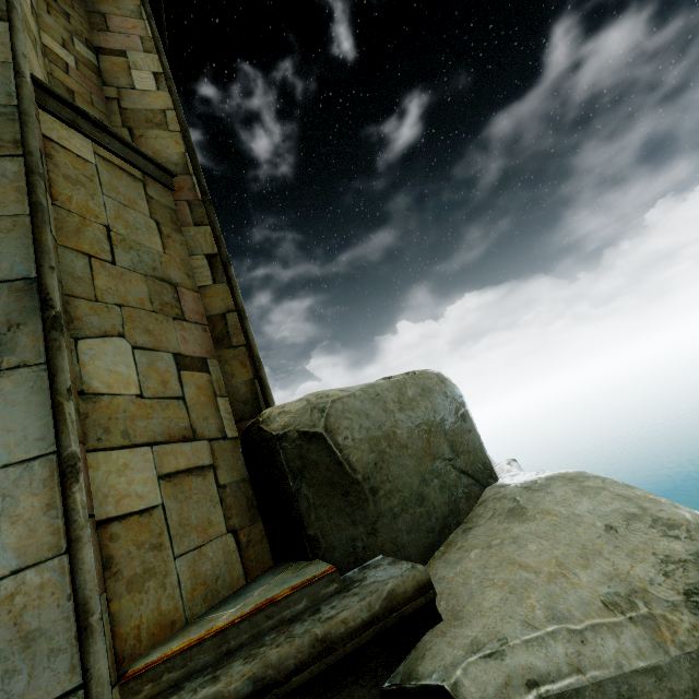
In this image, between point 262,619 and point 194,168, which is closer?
point 262,619

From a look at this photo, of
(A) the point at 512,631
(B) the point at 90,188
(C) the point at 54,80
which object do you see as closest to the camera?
(A) the point at 512,631

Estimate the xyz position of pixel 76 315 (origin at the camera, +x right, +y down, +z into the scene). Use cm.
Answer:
(-200, -25, 257)

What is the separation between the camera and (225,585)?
2.60m

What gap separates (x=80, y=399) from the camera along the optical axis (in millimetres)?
2320

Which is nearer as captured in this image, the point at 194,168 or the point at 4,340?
the point at 4,340

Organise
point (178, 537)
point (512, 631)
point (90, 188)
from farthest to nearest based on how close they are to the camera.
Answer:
point (90, 188) > point (178, 537) > point (512, 631)

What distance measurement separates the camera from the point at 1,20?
10.1ft

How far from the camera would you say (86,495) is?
2043 millimetres

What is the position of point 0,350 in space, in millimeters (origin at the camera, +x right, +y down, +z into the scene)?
(-2050, 3, 2053)

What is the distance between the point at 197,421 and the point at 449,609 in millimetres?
2372

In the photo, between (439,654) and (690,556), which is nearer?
(439,654)

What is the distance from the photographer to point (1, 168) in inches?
99.0

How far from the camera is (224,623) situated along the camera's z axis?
6.53ft

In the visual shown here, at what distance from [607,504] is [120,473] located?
3.39 m

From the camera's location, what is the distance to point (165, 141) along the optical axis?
4688mm

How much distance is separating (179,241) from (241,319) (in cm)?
121

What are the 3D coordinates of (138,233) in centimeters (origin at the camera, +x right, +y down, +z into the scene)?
(-213, -117, 352)

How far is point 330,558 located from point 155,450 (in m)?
1.54

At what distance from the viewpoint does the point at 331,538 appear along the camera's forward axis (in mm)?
2660

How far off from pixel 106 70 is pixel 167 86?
787 millimetres

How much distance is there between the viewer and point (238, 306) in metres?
3.95

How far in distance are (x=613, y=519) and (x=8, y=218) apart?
460cm
